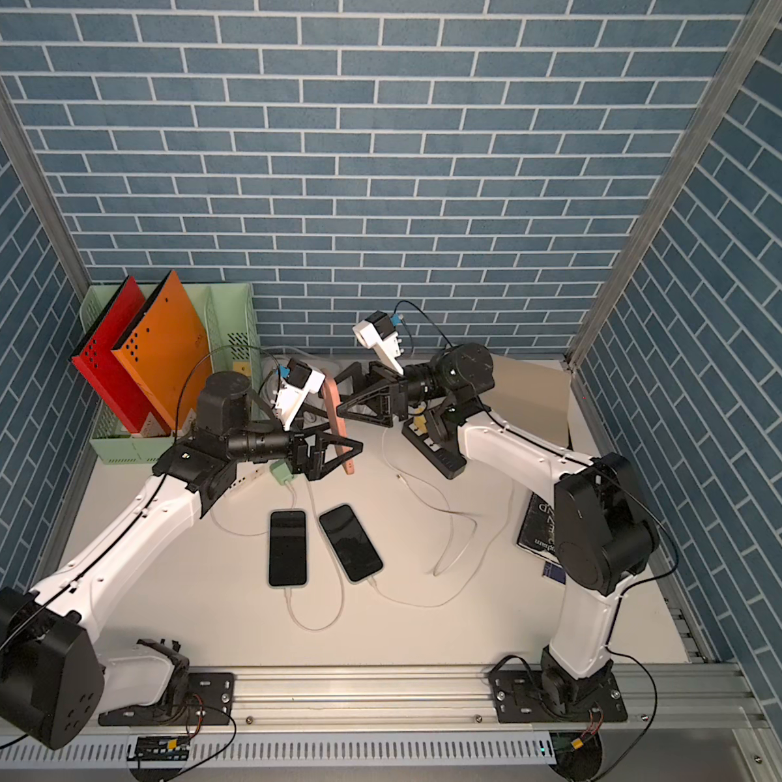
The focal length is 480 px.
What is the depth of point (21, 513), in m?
0.873
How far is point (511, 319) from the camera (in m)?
1.183
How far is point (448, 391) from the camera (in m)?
0.678
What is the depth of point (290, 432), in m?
0.640
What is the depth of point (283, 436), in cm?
65.5
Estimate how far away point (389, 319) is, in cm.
66.0
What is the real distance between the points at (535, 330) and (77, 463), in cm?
114.8
